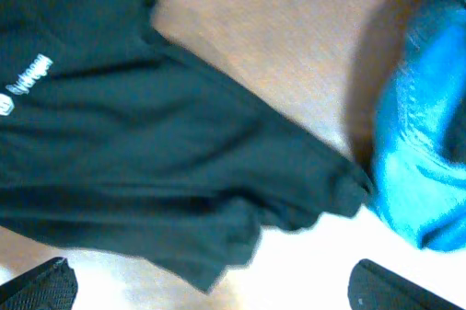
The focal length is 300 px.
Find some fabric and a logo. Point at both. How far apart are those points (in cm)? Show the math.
Fabric: pixel (99, 145), depth ≈ 36.4 cm
Logo: pixel (2, 105), depth ≈ 35.3 cm
Offset across the image ≈ 12.3 cm
Depth offset = 36.4 − 35.3 = 1.1 cm
Distance = √(offset across the image² + depth offset²) = √(12.3² + 1.1²) = 12.3 cm
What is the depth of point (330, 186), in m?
0.355
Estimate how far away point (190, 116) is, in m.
0.354
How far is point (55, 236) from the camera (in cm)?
39.7
